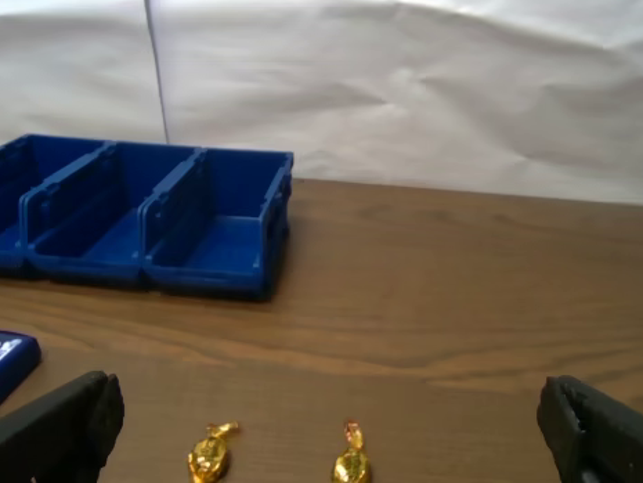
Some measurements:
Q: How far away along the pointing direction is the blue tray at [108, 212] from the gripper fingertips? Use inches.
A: 13.6 inches.
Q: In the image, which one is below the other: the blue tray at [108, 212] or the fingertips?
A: The fingertips.
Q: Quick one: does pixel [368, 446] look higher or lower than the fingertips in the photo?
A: Lower.
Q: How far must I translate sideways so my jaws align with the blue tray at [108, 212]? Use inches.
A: 9.5 inches to the left.
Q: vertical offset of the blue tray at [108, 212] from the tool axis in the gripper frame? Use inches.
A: 4.9 inches down.
